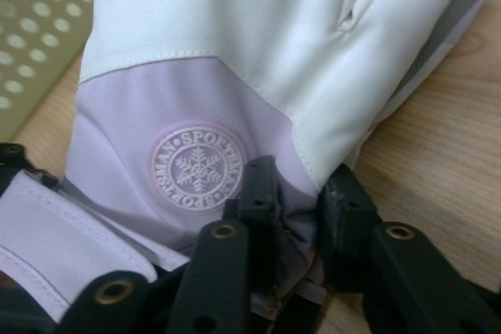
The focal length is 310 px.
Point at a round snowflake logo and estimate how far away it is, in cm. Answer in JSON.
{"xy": [197, 159], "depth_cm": 8.8}
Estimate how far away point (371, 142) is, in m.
0.12
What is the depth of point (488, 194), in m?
0.10
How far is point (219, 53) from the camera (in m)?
0.09
